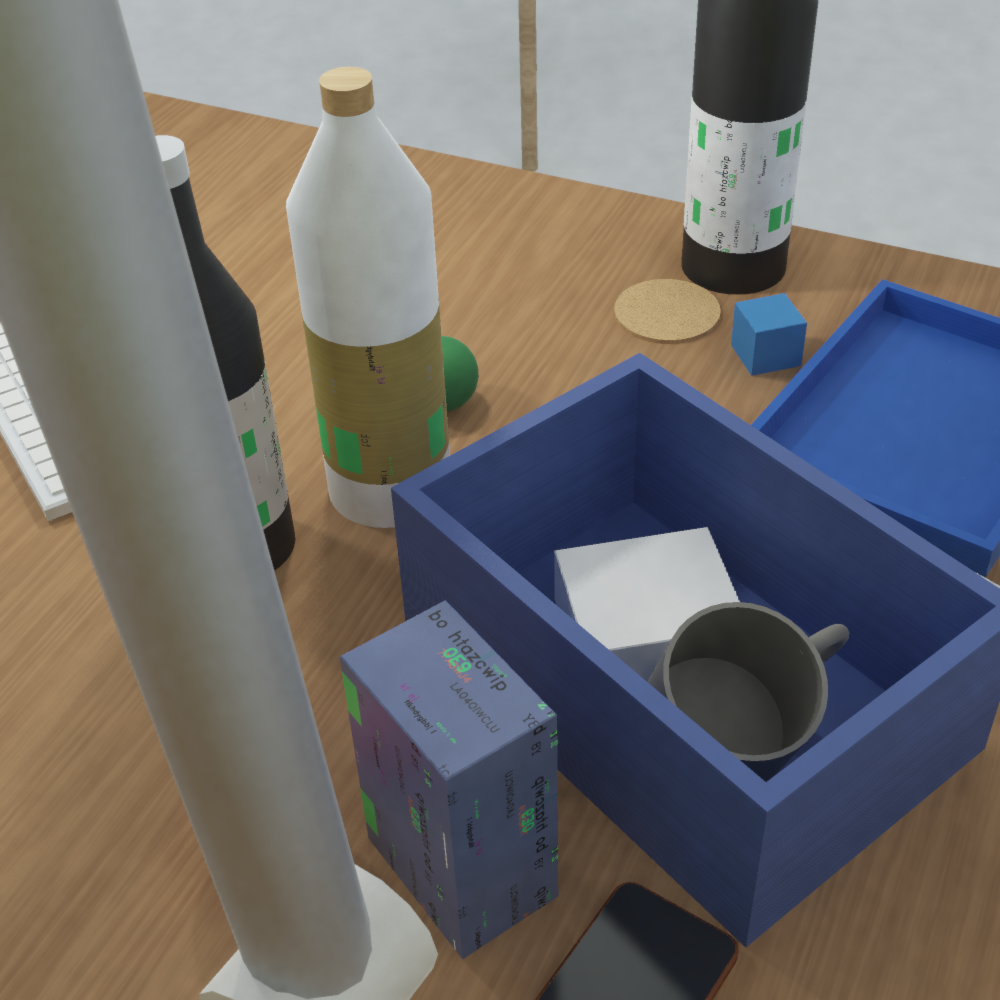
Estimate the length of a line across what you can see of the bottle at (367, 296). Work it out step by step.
Physical size ≈ 8.5 cm
Opposite edges: (301, 306), (437, 286)
Apparent size = √((437 − 301)² + (306 − 286)²) = 137 px
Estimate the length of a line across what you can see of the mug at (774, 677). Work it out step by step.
Physical size ≈ 8.4 cm
Opposite edges: (697, 612), (822, 718)
Apparent size = √((822 − 697)² + (718 − 612)²) = 164 px
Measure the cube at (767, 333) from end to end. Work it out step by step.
Physical size ≈ 6.1 cm
Opposite edges: (731, 341), (806, 326)
Apparent size = √((806 − 731)² + (341 − 326)²) = 76 px
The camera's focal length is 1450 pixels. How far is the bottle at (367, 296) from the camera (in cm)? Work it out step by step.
Depth = focal length × physical size ÷ apparent size = 1450 × 8.5 ÷ 137 = 90.0 cm
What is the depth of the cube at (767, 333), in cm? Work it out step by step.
Depth = focal length × physical size ÷ apparent size = 1450 × 6.1 ÷ 76 = 116.4 cm
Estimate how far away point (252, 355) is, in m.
0.87
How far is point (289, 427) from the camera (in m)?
1.09
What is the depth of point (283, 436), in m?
1.08
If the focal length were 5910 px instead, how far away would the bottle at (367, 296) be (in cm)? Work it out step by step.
Depth = focal length × physical size ÷ apparent size = 5910 × 8.5 ÷ 137 = 366.7 cm
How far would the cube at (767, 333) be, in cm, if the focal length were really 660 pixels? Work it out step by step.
Depth = focal length × physical size ÷ apparent size = 660 × 6.1 ÷ 76 = 53.0 cm
